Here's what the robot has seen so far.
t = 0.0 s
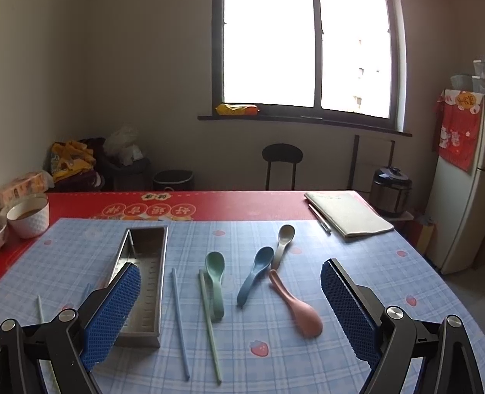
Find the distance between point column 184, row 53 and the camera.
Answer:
Approx. 124 cm
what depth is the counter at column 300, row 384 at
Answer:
Approx. 22 cm
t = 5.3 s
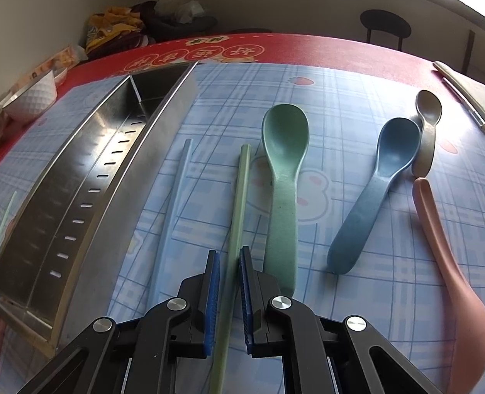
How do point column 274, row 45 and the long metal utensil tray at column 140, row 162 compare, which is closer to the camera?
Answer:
The long metal utensil tray at column 140, row 162
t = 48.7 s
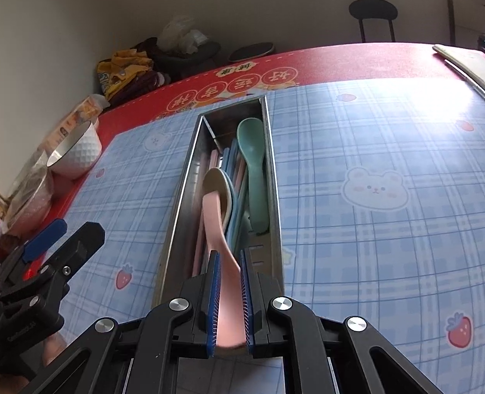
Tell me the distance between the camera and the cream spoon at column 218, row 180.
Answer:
Approx. 22 cm
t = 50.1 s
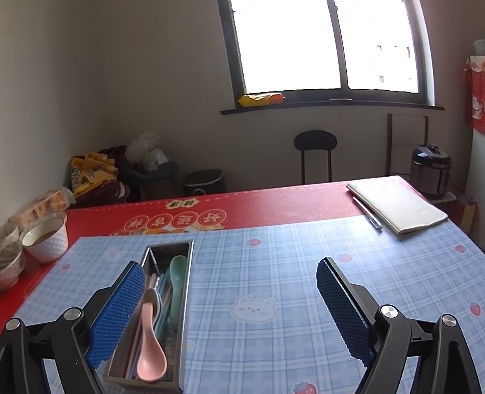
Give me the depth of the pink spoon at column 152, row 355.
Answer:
Approx. 22 cm
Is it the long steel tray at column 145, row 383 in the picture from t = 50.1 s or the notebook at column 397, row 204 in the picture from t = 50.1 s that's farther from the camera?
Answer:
The notebook
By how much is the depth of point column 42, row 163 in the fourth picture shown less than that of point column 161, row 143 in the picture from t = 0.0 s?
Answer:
61 cm
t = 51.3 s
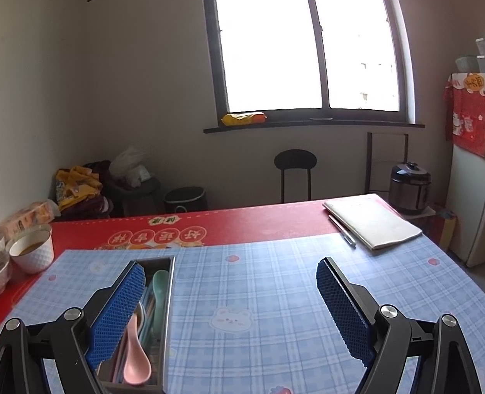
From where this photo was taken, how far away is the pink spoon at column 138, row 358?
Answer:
Approx. 23 cm
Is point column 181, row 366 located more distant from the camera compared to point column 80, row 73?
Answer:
No
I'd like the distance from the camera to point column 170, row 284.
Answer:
Approx. 37 cm
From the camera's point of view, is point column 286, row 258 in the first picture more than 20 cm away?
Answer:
Yes
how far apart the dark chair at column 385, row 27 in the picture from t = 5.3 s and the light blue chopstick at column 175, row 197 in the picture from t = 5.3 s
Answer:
Approx. 117 cm
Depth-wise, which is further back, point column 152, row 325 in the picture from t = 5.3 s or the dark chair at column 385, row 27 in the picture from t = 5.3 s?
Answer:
The dark chair at column 385, row 27 in the picture from t = 5.3 s
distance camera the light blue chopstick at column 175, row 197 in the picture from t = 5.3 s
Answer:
Approx. 16 cm
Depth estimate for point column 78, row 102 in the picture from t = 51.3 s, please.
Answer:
Approx. 116 cm
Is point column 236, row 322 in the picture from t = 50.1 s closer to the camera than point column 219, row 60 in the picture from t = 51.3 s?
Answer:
Yes
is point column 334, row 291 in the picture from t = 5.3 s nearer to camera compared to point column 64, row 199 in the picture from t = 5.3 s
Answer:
Yes
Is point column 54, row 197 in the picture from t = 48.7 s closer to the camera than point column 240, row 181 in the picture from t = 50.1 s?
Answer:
Yes
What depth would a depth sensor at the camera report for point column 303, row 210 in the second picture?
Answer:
Approx. 15 cm
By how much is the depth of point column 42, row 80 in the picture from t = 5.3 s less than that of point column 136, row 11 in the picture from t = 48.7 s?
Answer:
63 cm
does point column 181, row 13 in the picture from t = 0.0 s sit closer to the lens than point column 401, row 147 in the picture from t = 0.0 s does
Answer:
Yes
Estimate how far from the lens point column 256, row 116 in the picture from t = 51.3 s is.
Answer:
Approx. 132 cm
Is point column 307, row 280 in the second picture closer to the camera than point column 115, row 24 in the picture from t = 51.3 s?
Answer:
Yes
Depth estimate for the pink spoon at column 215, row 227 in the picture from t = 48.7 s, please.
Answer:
Approx. 18 cm
